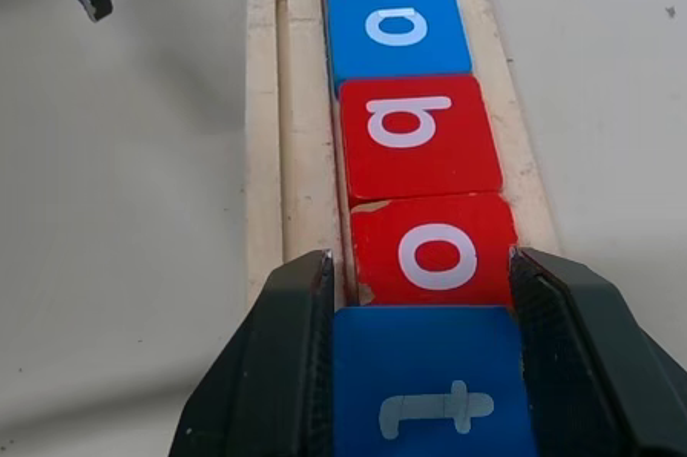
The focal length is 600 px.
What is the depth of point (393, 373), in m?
0.094
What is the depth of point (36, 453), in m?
0.107
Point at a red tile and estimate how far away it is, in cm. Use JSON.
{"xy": [416, 134], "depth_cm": 12.8}
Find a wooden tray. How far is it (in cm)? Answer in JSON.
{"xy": [276, 163], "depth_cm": 13.2}
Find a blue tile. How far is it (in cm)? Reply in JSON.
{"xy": [397, 28], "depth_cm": 14.4}
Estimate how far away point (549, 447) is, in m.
0.079
